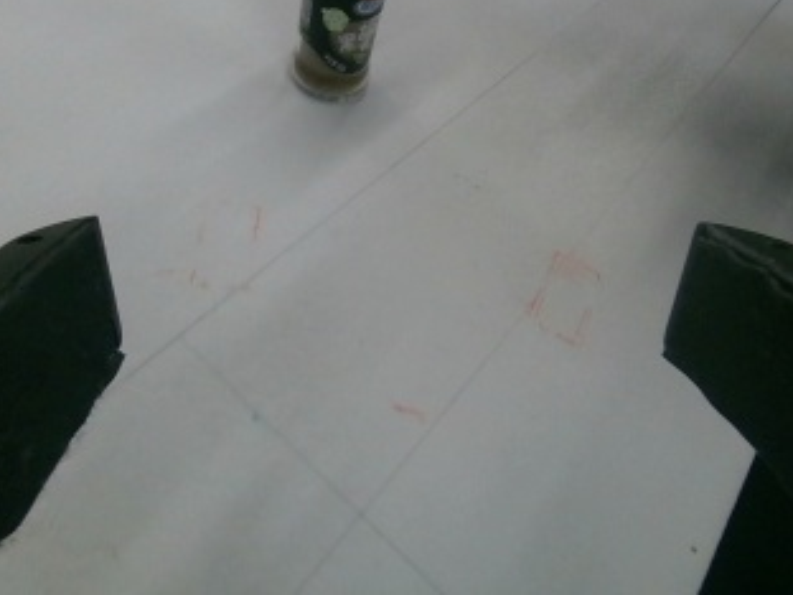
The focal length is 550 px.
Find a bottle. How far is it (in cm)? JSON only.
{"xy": [336, 8], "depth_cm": 23.7}
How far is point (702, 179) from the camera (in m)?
0.307
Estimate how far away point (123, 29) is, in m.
0.279
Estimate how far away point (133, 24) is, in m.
0.282
